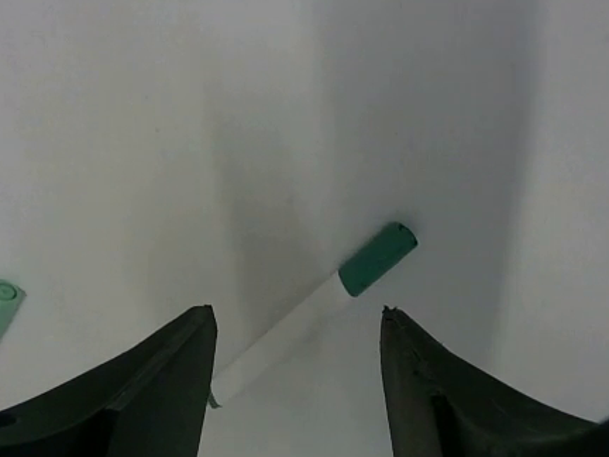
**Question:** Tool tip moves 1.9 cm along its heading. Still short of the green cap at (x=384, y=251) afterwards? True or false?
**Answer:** True.

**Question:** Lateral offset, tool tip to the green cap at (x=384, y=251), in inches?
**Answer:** Right 1.2 in.

